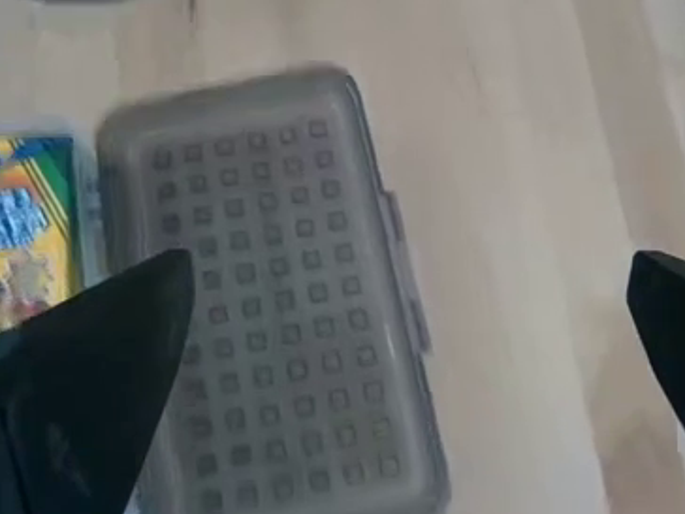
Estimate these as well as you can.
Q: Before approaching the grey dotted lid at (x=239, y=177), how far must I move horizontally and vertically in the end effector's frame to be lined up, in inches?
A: 2.6 in to the left and 2.0 in down
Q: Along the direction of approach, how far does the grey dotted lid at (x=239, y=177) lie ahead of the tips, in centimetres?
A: 20.8 cm
